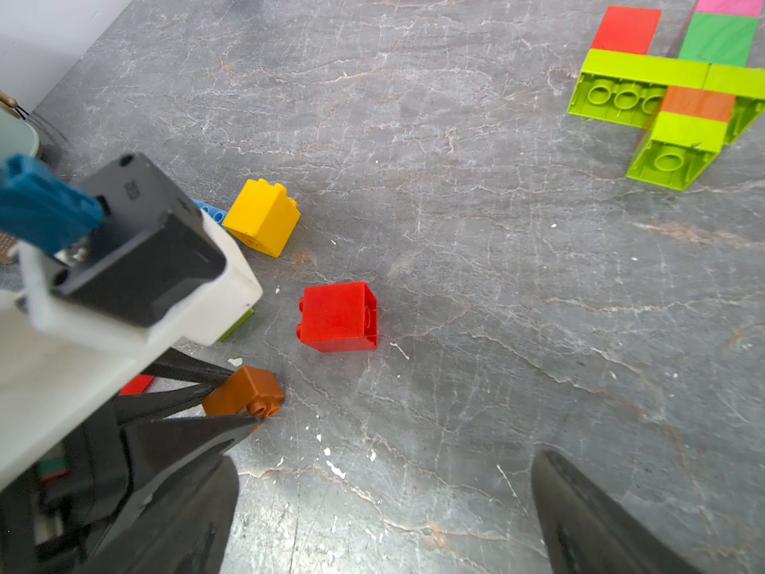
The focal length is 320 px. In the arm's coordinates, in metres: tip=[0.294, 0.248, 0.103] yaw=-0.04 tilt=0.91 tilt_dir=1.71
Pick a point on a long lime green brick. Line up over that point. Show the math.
Long lime green brick: pixel (624, 82)
Spot straight below the gripper: (422, 456)
Gap right in the image ≈ 0.142 m
Gap up in the image ≈ 0.204 m
Image right, in the arm's axes = (cos(yaw), sin(yaw)) = (cos(-0.04), sin(-0.04)) = (0.999, -0.040)
Image up, in the arm's axes = (-sin(yaw), cos(yaw)) = (0.040, 0.999)
Move = gap right * image right + gap up * image up = 0.142 * (0.999, -0.040) + 0.204 * (0.040, 0.999) = (0.150, 0.198) m
Goal = tip + move = (0.294, 0.248) + (0.150, 0.198) = (0.444, 0.446) m
Distance to move = sqrt(0.150^2 + 0.198^2) = 0.248 m
Already lined up (within 0.02 m)? 0.248 >= 0.02, so no
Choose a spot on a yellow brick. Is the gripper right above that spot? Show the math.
Yellow brick: pixel (264, 214)
Spot straight below the gripper: (422, 456)
Gap right in the image ≈ -0.100 m
Gap up in the image ≈ 0.140 m
Image right, in the arm's axes = (cos(yaw), sin(yaw)) = (cos(-0.04), sin(-0.04)) = (0.999, -0.040)
Image up, in the arm's axes = (-sin(yaw), cos(yaw)) = (0.040, 0.999)
Move = gap right * image right + gap up * image up = -0.100 * (0.999, -0.040) + 0.140 * (0.040, 0.999) = (-0.094, 0.144) m
Goal = tip + move = (0.294, 0.248) + (-0.094, 0.144) = (0.200, 0.392) m
Distance to move = sqrt((-0.094)^2 + 0.144^2) = 0.172 m
Lined up (within 0.02 m)? 0.172 >= 0.02, so no
